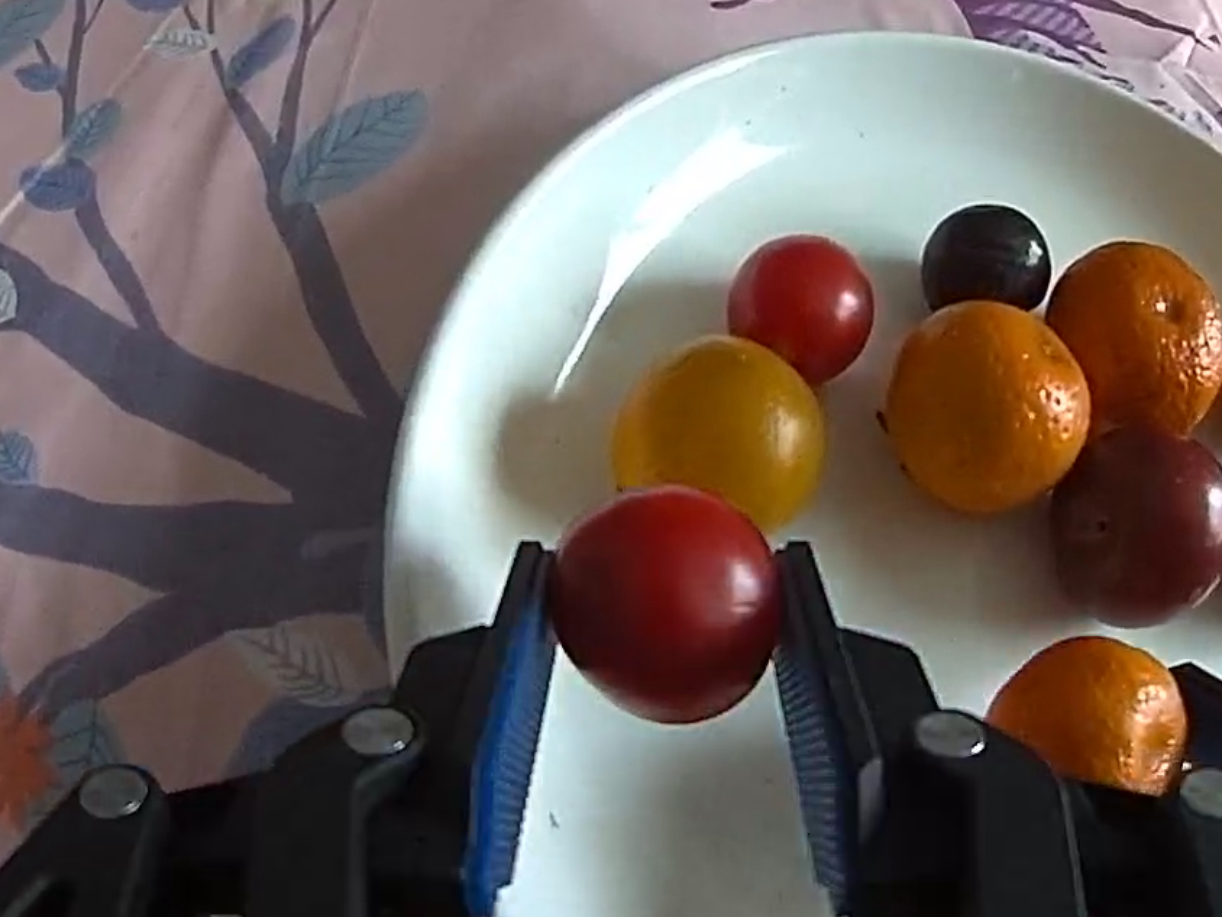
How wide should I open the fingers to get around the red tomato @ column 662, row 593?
~3.1 cm
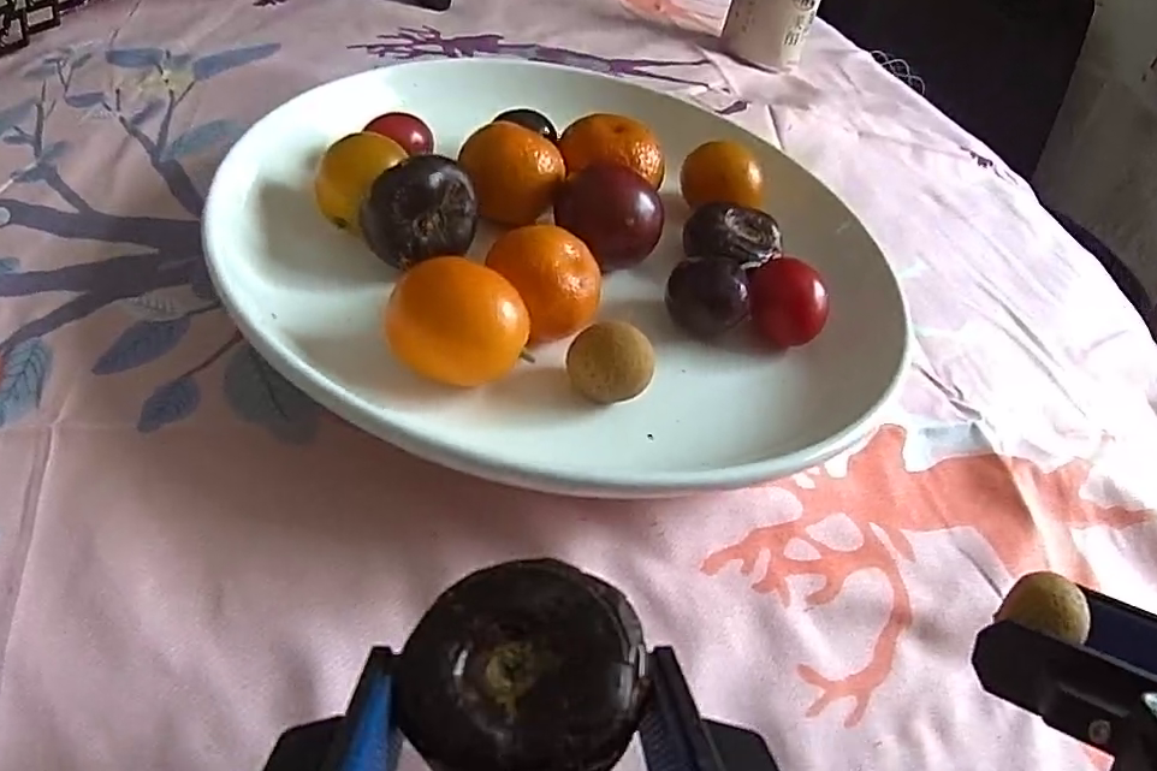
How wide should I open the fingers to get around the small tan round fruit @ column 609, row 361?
~2.6 cm
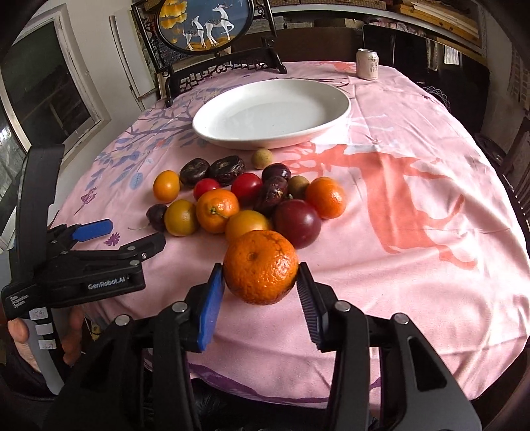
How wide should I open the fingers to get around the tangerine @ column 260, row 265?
~4.1 cm
